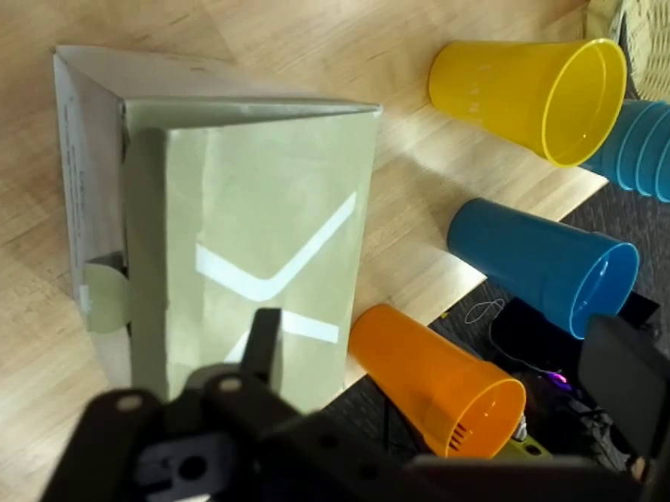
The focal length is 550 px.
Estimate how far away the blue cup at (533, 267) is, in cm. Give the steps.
Physical size ≈ 16.6 cm
Edges: (447, 240), (626, 298)
Size in the image = √((626 - 447)² + (298 - 240)²) = 188 px
Depth = focal length × physical size / size in the image = 550 × 16.6 / 188 = 48.6 cm
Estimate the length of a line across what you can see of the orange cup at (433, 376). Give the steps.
Physical size ≈ 7.4 cm
Edges: (409, 421), (452, 344)
Size in the image = √((452 - 409)² + (421 - 344)²) = 88 px
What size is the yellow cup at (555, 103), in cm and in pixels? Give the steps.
Physical size ≈ 13.8 cm
Edges: (434, 105), (622, 102)
Size in the image = √((622 - 434)² + (105 - 102)²) = 188 px
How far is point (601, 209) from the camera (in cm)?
256.7
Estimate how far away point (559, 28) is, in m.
0.518
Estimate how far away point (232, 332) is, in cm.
21.9
